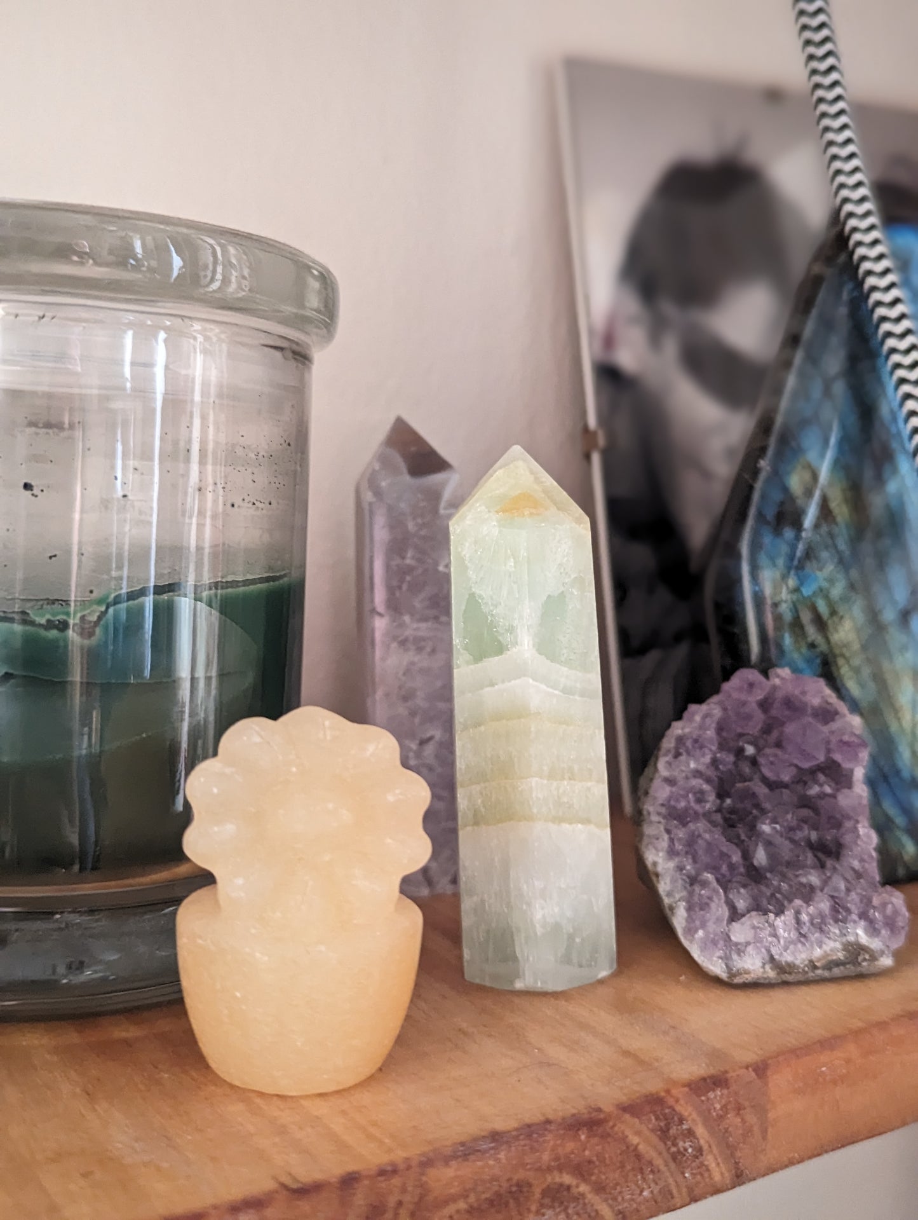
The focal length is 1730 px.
Operator: How wide is the orange calcite carved flower at (301, 902), for grasping purposes, in mm? Roughly is fine.
Robot: approximately 31 mm
Operator: please estimate depth for the orange calcite carved flower at (301, 902)
Report lengths in mm. Roughly is fine.
Robot: approximately 234 mm
Operator: Is the breadth of the amethyst geode cluster at (769, 836) smaller than 20 mm? (yes/no)
Robot: no
Operator: The green and white crystal tower at (530, 736) — real length, in mm? Roughly is fine.
Robot: approximately 84 mm
Operator: Report the depth value at the purple fluorite tower at (412, 622). Report lengths in mm. Roughly is fine.
Robot: approximately 311 mm
Operator: How long is the orange calcite carved flower at (301, 902) from one end to the other, in mm? Roughly is fine.
Robot: approximately 53 mm
